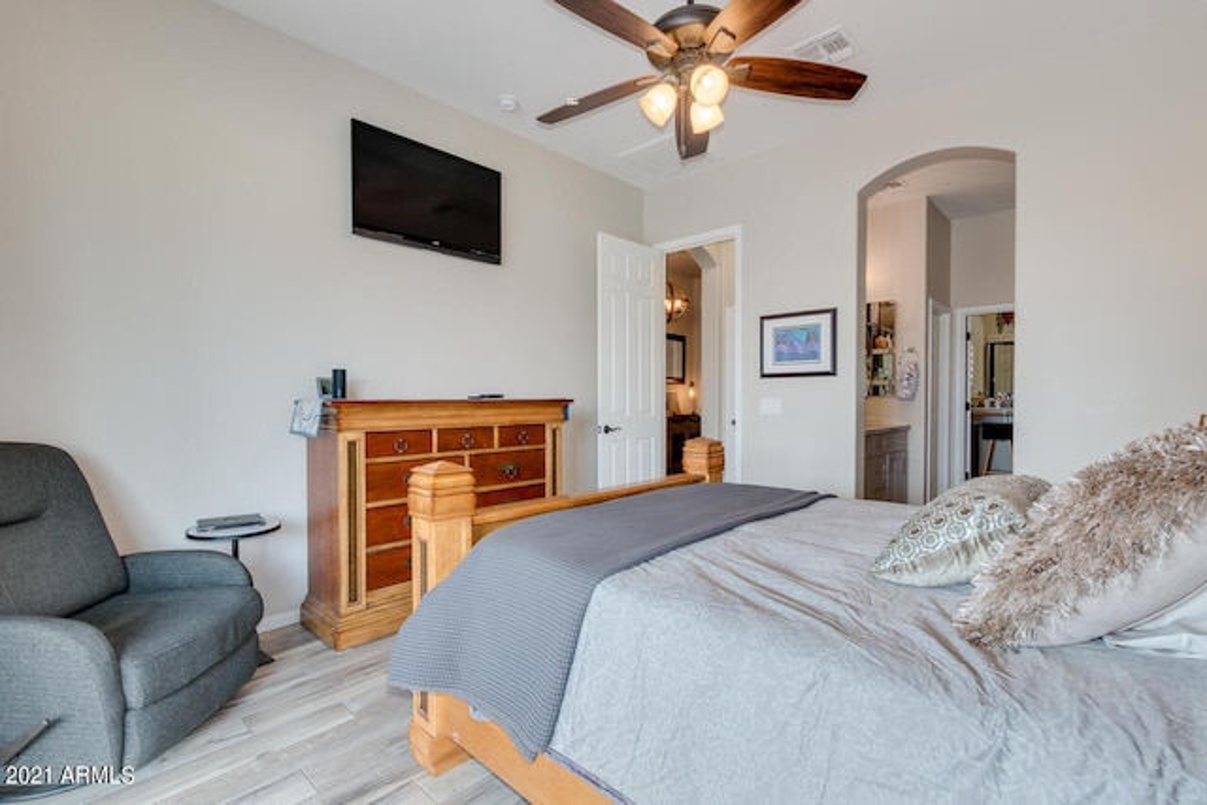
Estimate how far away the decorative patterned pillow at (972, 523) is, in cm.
124.8
